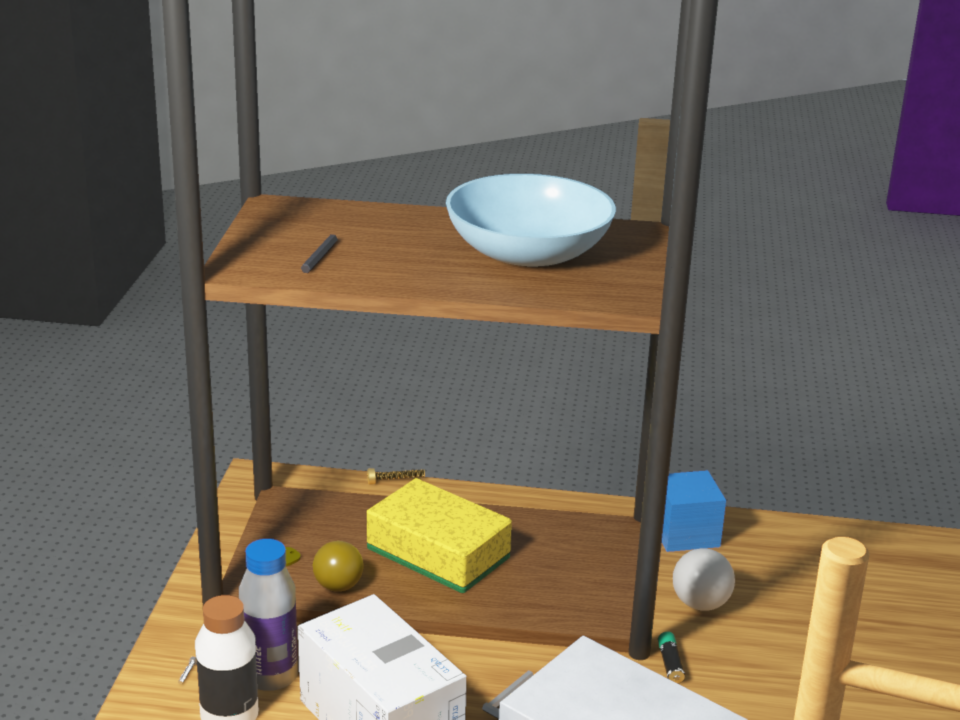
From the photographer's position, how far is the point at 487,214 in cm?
123.8

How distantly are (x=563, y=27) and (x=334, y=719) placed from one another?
390.4cm

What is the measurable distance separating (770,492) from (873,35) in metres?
2.87

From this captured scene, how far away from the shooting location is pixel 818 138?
16.347 ft

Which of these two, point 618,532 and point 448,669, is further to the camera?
point 618,532

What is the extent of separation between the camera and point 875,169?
4.74 metres

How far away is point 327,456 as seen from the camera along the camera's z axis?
3145 millimetres

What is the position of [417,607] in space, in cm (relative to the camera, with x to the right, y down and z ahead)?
(-5.2, 20.8, 128.1)

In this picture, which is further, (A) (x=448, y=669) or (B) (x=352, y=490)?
(B) (x=352, y=490)

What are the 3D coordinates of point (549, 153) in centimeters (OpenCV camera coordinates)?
(21.8, -64.7, 477.9)

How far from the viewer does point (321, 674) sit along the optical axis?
3.767 feet

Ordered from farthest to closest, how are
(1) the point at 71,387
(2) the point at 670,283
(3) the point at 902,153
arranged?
(3) the point at 902,153, (1) the point at 71,387, (2) the point at 670,283

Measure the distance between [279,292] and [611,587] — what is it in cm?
40.1

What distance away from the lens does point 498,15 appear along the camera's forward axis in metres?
4.68

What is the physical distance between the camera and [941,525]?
9.803ft

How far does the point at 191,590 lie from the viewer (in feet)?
4.31

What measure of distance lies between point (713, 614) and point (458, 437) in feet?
6.36

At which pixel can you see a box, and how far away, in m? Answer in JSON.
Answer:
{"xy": [375, 668], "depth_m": 1.116}
